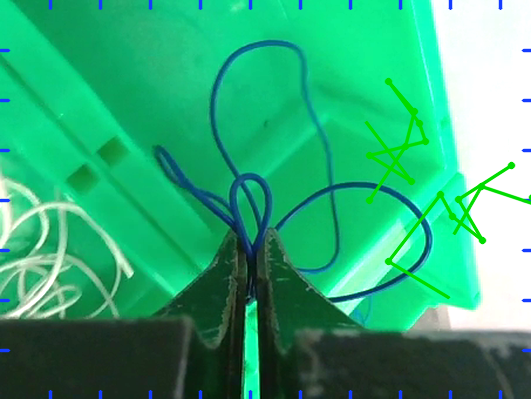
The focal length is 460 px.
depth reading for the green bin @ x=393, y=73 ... 18.7 cm
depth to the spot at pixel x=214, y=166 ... 22.9 cm
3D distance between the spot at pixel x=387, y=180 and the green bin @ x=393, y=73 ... 5.2 cm
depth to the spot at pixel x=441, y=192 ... 21.7 cm
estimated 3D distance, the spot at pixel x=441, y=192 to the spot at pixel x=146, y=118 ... 14.0 cm
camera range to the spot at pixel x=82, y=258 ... 20.4 cm
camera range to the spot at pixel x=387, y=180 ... 21.6 cm
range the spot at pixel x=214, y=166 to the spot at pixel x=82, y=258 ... 7.5 cm
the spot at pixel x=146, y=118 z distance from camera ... 19.7 cm
